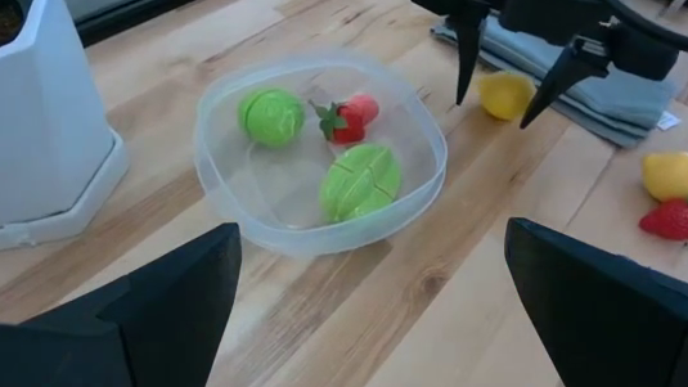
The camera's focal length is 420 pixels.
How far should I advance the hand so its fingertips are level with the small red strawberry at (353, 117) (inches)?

9 inches

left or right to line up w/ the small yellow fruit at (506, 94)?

Right

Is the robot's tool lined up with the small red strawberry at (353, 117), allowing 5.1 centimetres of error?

Yes

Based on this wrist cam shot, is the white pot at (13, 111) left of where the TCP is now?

Yes

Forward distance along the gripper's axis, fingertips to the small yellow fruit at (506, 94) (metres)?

0.28 metres

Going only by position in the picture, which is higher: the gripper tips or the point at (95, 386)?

The gripper tips

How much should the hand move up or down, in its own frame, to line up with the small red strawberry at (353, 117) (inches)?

1 inch down

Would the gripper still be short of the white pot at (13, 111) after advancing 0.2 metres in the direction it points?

No

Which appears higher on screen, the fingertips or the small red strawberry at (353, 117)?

The small red strawberry at (353, 117)

